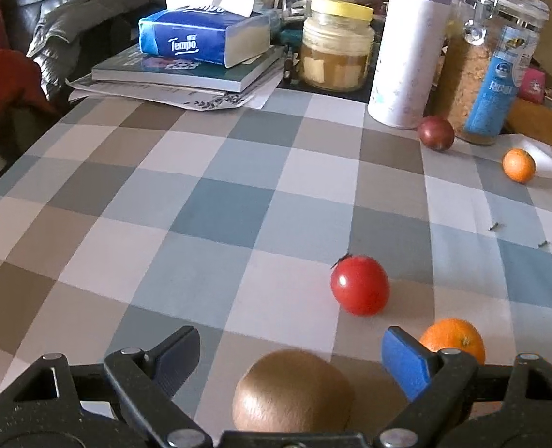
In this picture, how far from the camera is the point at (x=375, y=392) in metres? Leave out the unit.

0.181

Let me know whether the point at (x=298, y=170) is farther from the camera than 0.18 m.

Yes

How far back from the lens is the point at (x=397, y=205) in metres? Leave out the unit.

0.291

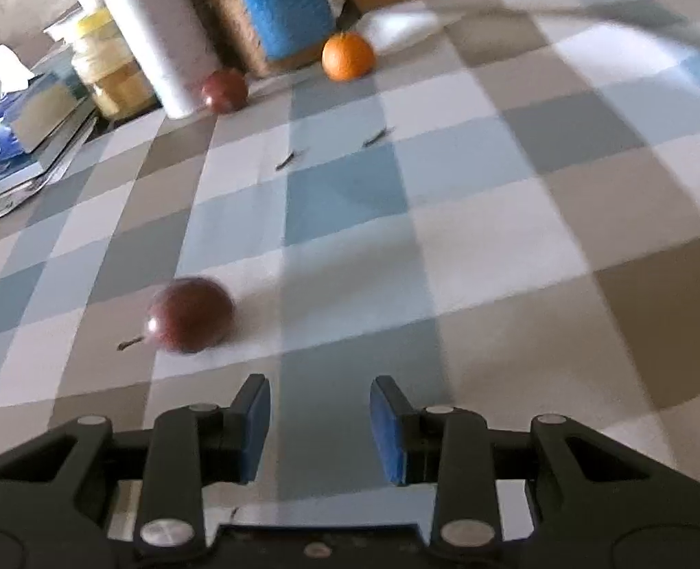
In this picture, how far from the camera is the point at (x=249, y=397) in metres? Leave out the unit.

0.116

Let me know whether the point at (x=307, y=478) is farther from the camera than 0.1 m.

Yes

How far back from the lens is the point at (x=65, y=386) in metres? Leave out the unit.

0.237

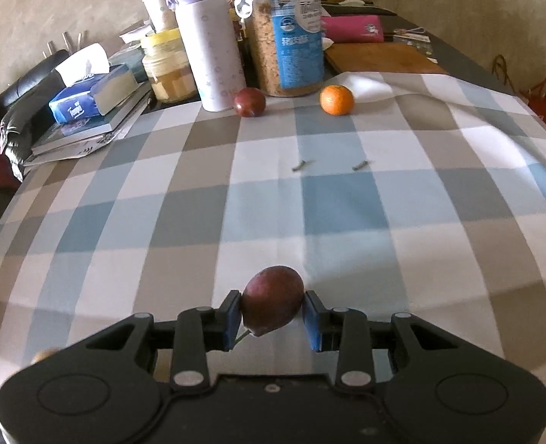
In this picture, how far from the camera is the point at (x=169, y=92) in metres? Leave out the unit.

0.381

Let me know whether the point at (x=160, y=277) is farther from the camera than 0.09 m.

Yes

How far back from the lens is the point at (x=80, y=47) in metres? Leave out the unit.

1.164

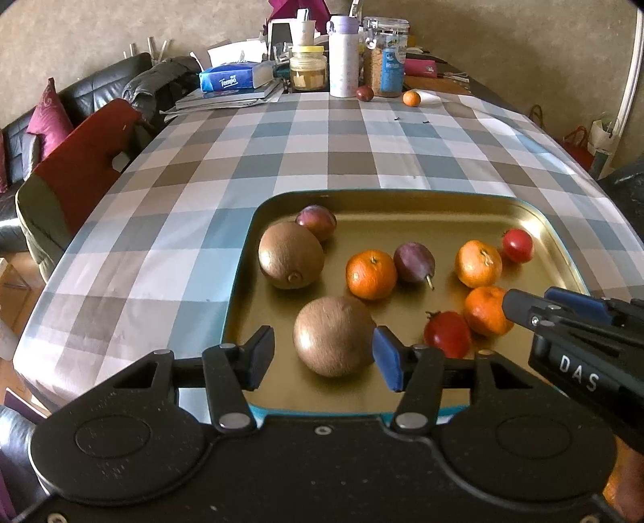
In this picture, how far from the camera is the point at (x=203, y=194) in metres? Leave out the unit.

0.360

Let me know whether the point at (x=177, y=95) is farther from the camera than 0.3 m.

Yes

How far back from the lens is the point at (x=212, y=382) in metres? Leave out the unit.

0.075

